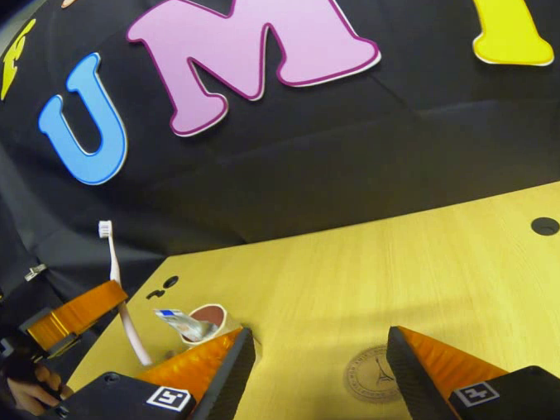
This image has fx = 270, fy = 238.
How far do you reckon the point at (185, 137) is from the point at (170, 207)? [mm]
217 mm

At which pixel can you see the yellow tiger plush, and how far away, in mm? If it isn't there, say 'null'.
null

At which pixel can you see the tabletop, and how far away, in mm? If it isn't there, say 'null'.
(447, 277), 303 mm

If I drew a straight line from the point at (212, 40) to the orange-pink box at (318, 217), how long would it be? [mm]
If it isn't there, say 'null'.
null

